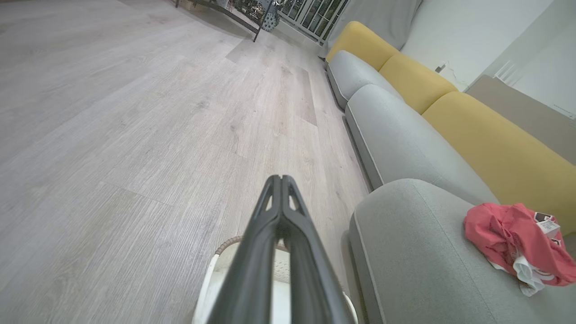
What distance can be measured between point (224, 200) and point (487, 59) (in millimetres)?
2501

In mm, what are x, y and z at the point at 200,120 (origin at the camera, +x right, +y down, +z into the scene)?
(-351, -138, 895)

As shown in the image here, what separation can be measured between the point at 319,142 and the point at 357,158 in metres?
0.30

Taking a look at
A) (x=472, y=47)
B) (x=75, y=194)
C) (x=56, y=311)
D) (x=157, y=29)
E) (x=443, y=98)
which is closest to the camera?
(x=56, y=311)

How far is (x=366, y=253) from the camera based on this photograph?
63.6cm

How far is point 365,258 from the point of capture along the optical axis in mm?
633

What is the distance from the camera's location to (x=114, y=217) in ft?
1.63

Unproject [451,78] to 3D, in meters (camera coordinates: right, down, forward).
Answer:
(1.635, -0.760, 2.131)

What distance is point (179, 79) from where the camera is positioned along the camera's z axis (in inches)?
40.80

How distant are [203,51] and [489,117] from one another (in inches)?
74.09

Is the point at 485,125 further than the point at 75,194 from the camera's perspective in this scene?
Yes

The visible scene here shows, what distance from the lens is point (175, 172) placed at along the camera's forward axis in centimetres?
66.5

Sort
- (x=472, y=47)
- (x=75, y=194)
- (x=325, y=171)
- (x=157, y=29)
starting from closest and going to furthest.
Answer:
(x=75, y=194)
(x=325, y=171)
(x=157, y=29)
(x=472, y=47)

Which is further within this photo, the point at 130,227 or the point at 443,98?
the point at 443,98

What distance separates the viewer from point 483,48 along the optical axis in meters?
1.95

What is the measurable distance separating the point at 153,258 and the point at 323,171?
0.79 metres

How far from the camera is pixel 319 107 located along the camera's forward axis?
175.6 cm

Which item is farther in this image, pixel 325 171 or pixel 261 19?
pixel 261 19

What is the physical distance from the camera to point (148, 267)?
1.507ft

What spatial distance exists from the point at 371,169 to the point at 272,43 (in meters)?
1.98

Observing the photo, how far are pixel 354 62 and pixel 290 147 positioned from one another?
1.53 m

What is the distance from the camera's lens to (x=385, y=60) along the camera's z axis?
2.72 m

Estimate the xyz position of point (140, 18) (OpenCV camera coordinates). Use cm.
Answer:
(-88.5, -82.8, 129.7)
